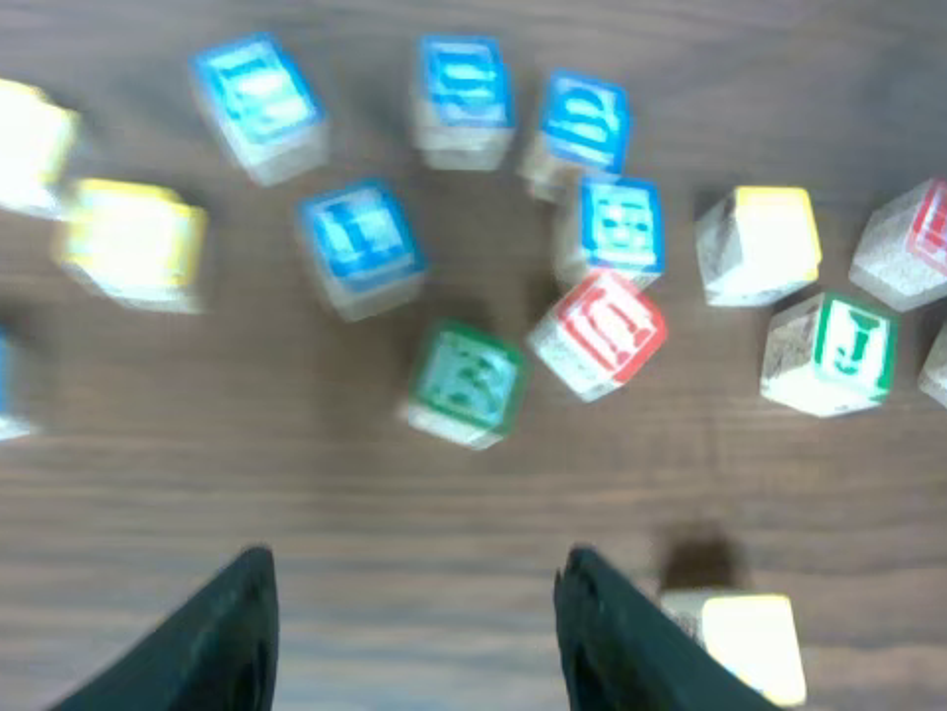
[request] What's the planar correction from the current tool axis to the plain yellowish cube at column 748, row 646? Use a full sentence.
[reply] The sideways and vertical offset from the gripper's axis to the plain yellowish cube at column 748, row 646 is 10.3 cm to the right and 9.3 cm down.
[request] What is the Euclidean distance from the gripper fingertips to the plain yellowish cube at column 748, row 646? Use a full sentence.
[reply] The plain yellowish cube at column 748, row 646 lies roughly 15.3 cm from the fingertips.
